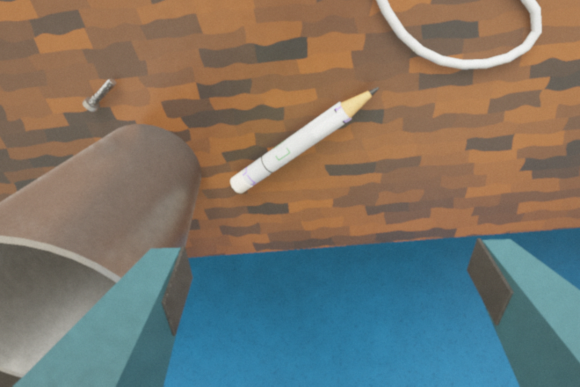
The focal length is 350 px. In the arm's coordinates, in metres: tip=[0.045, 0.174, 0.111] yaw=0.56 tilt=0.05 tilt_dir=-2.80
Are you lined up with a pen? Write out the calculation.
Pen: at (300, 142)
Spot straight below the gripper: (323, 127)
Gap right in the image: about -0.012 m
Gap up in the image: about -0.009 m
Image right, in the arm's axes = (cos(yaw), sin(yaw)) = (cos(0.56), sin(0.56)) = (0.847, 0.531)
Image up, in the arm's axes = (-sin(yaw), cos(yaw)) = (-0.531, 0.847)
Move = gap right * image right + gap up * image up = -0.012 * (0.847, 0.531) + (-0.009) * (-0.531, 0.847) = (-0.005, -0.014) m
New position = tip + move = (0.045, 0.174) + (-0.005, -0.014) = (0.040, 0.160) m
Length of the move = sqrt((-0.005)^2 + (-0.014)^2) = 0.015 m
Lined up (within 0.02 m)? 0.015 < 0.02, so yes
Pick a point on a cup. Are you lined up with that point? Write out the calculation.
Cup: at (88, 226)
Spot straight below the gripper: (323, 127)
Gap right in the image: about -0.080 m
Gap up in the image: about 0.002 m
Image right, in the arm's axes = (cos(yaw), sin(yaw)) = (cos(0.56), sin(0.56)) = (0.847, 0.531)
Image up, in the arm's axes = (-sin(yaw), cos(yaw)) = (-0.531, 0.847)
Move = gap right * image right + gap up * image up = -0.080 * (0.847, 0.531) + 0.002 * (-0.531, 0.847) = (-0.069, -0.041) m
New position = tip + move = (0.045, 0.174) + (-0.069, -0.041) = (-0.024, 0.133) m
Length of the move = sqrt((-0.069)^2 + (-0.041)^2) = 0.080 m
Lined up (within 0.02 m)? 0.080 >= 0.02, so no
